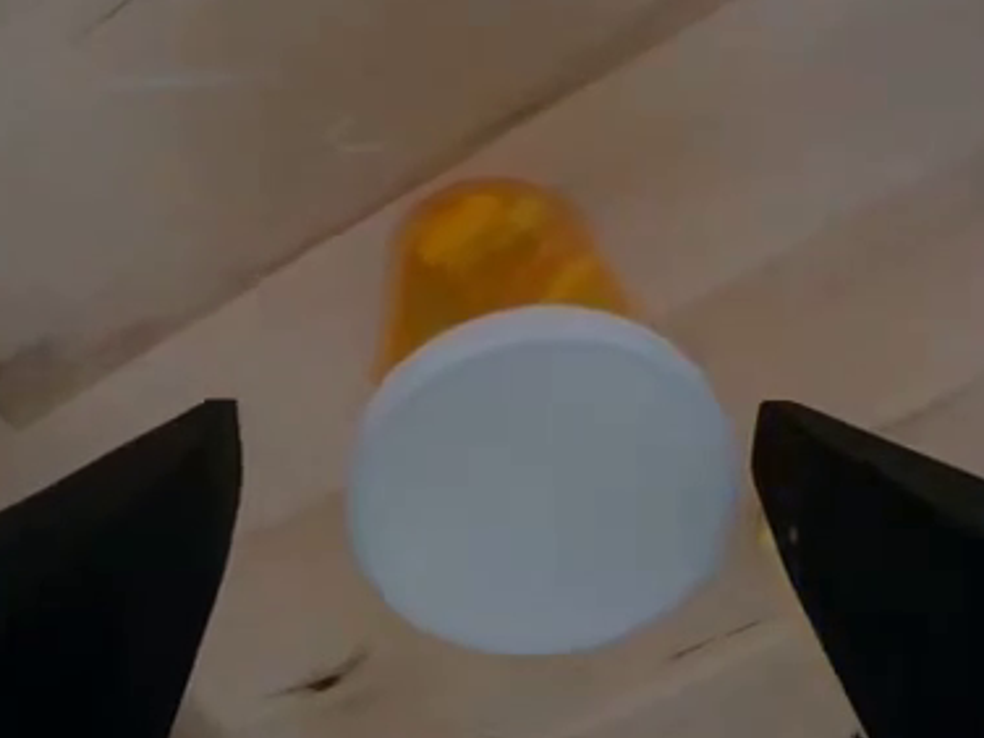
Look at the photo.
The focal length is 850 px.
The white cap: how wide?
about 4.3 cm
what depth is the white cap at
about 9.5 cm
